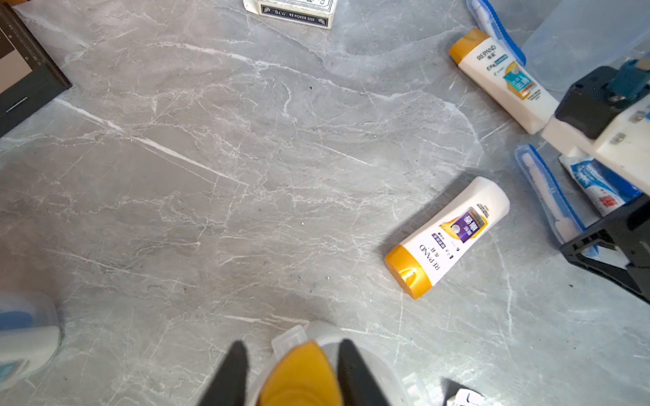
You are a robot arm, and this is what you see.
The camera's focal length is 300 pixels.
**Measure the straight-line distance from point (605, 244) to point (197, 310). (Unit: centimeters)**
~31.6 cm

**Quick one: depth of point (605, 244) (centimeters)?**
~23.3 cm

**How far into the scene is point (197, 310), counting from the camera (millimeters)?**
~255 mm

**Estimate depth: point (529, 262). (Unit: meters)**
~0.296 m

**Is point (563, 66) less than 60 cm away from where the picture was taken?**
yes

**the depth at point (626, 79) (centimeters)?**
~20.5 cm

